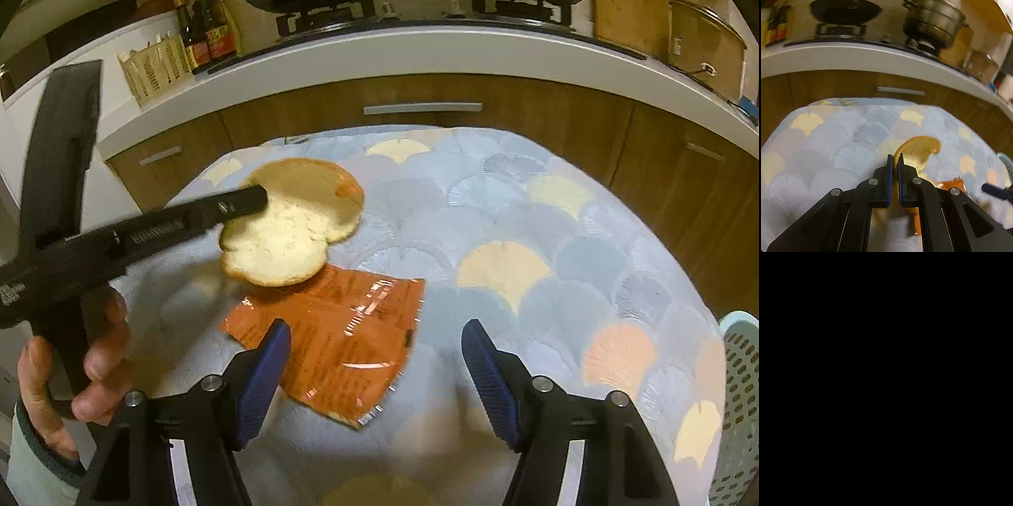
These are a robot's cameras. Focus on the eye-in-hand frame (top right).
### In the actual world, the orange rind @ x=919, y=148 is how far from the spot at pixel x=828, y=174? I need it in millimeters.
Around 114 millimeters, point to point.

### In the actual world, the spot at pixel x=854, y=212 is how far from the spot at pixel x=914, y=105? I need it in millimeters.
Around 258 millimeters, point to point.

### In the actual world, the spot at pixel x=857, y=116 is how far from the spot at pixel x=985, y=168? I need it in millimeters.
Around 295 millimeters, point to point.

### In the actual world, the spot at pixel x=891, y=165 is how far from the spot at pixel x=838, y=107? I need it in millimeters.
Around 149 millimeters, point to point.

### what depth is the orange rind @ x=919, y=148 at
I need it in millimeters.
About 138 millimeters from the camera.

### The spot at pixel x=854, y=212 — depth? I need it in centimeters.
Maybe 5.0 centimeters.

